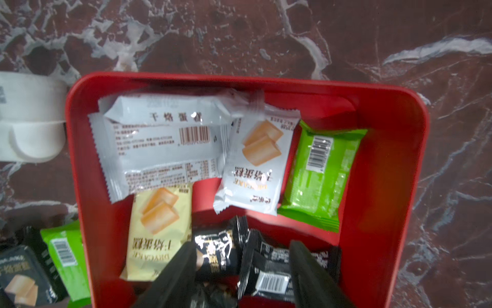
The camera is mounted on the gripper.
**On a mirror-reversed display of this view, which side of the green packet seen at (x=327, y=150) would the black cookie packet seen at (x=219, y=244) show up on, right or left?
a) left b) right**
b

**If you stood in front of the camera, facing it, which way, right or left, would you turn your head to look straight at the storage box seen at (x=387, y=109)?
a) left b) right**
a

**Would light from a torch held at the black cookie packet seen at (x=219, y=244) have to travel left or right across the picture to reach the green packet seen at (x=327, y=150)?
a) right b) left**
a

